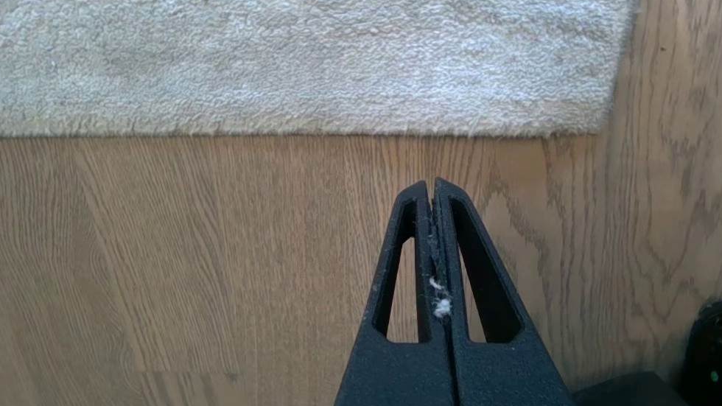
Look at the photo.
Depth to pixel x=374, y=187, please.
46 cm
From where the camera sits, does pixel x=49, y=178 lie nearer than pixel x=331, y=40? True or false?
false
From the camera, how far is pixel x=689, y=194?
44 cm
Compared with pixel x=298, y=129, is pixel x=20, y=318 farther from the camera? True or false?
true
